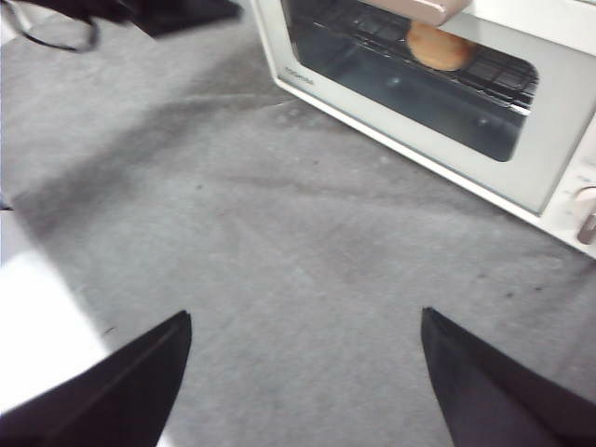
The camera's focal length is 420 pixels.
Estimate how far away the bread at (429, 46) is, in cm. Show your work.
True size ≈ 5.4 cm
Opposite edges: (406, 37), (467, 61)
Size in the image = sqrt((467 - 406)^2 + (61 - 37)^2) = 66 px
Distance = focal length * true size / size in the image = 420 * 5.4 / 66 = 34.4 cm
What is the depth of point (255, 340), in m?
0.348
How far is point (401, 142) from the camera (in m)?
0.395
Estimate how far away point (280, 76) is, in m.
0.478
